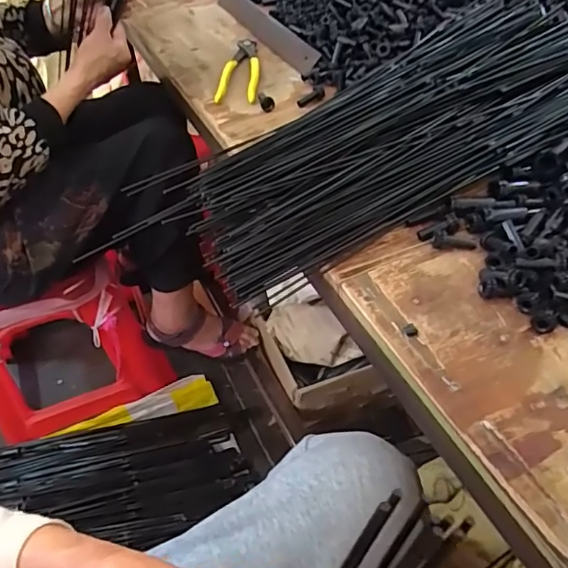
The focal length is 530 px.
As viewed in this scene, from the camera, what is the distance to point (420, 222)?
20.91 inches

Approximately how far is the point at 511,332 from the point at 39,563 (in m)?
0.383

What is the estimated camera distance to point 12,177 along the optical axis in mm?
648

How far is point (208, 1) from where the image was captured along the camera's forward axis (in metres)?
0.925

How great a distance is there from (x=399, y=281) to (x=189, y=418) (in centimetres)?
77.1

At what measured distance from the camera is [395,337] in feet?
1.492

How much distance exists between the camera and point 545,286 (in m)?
0.467

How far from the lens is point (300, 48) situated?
755 mm

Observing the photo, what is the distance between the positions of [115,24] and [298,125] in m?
0.359

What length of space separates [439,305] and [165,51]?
60.6 cm

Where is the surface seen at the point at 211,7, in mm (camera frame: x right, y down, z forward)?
(-128, -476, 897)

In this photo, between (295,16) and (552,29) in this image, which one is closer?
(552,29)

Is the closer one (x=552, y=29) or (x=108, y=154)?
(x=552, y=29)

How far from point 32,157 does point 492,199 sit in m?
0.552

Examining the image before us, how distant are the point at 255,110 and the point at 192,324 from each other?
46.0 cm

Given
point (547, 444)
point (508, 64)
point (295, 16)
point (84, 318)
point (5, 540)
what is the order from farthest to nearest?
1. point (84, 318)
2. point (295, 16)
3. point (508, 64)
4. point (547, 444)
5. point (5, 540)

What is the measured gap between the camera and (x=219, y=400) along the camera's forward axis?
1.183m

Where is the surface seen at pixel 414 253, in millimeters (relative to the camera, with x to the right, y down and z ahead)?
(121, -29, 516)

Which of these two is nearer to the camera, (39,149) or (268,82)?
(39,149)

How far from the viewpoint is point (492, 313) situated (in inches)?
18.34

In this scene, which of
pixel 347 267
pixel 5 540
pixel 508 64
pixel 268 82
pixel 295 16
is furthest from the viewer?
pixel 295 16

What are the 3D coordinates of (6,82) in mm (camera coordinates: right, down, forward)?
(-383, -279, 691)

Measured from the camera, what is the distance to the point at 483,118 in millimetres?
589
